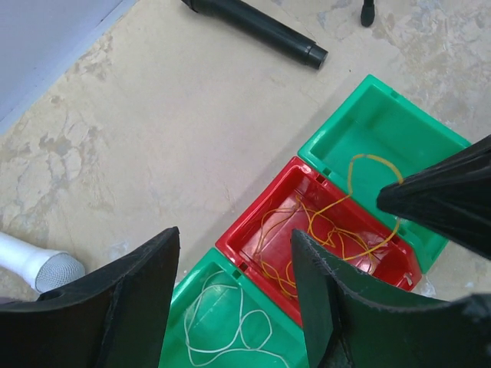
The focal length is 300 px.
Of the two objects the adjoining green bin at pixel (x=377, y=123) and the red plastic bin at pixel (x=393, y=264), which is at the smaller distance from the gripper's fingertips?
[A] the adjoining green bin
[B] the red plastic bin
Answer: [B] the red plastic bin
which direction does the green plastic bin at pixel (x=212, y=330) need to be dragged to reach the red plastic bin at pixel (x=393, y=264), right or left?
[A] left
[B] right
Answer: [B] right
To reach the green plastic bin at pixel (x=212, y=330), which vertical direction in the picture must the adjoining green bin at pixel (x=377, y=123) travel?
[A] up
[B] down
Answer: [B] down
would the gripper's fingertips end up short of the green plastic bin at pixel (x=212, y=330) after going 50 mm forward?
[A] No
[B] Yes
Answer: [A] No
